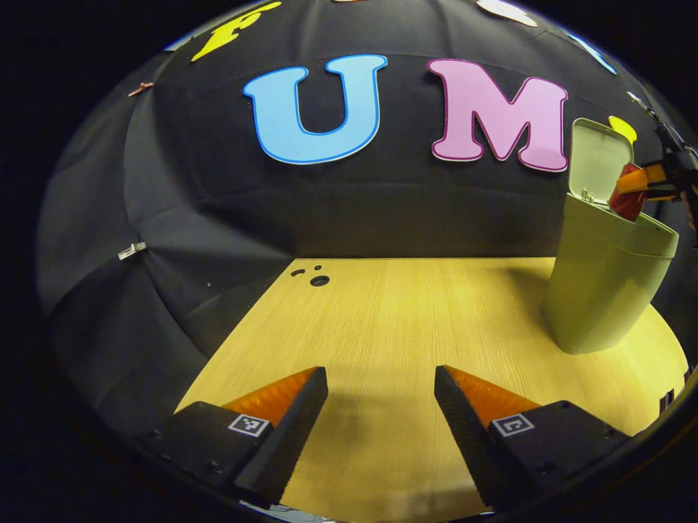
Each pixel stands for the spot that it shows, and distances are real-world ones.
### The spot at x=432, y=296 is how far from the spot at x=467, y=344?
167 mm

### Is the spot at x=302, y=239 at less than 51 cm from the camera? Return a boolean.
false

